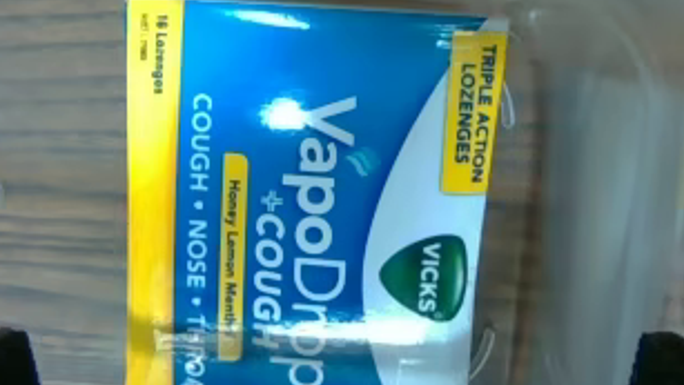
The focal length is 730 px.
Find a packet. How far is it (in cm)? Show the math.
Pixel: (315, 110)
Edges: (130, 233), (477, 256)
Size in pixels = sqrt((477 - 130)^2 + (256 - 233)^2) = 348 px
Real size: about 7.6 cm
Depth = focal length * real size / size in pixels = 730 * 7.6 / 348 = 15.9 cm
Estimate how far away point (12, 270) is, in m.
0.20
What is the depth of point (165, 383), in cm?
16.4
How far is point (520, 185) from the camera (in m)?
0.19
